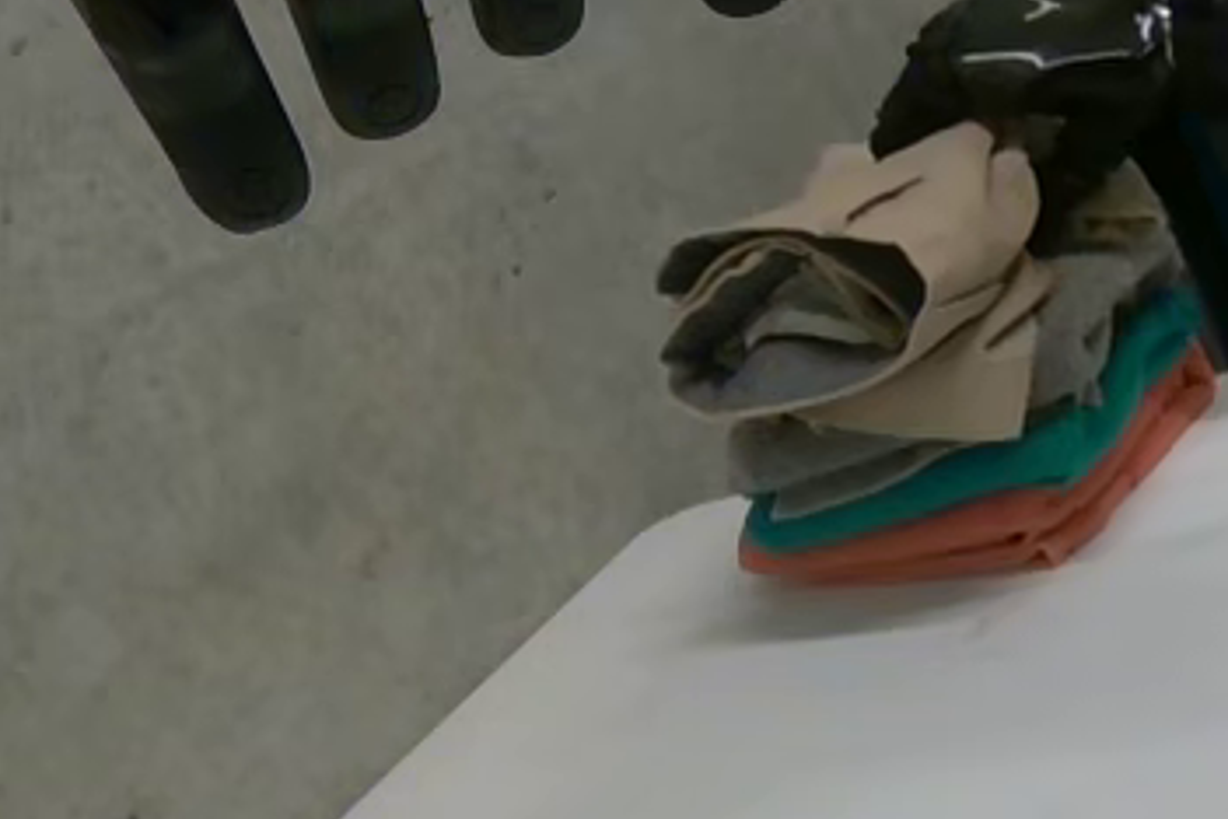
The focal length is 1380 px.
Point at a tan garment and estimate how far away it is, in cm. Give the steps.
Pixel: (907, 239)
Edge pixels: (673, 378), (1027, 164)
Span in the image = √((1027 − 673)² + (378 − 164)²) = 414 px
Physical span ≈ 18.1 cm
Distance = focal length × physical span / span in the image = 1380 × 18.1 / 414 = 60.3 cm
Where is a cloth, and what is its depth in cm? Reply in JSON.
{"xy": [1033, 523], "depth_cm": 63.8}
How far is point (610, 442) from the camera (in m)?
1.021
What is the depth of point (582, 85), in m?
1.060
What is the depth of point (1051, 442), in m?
0.648
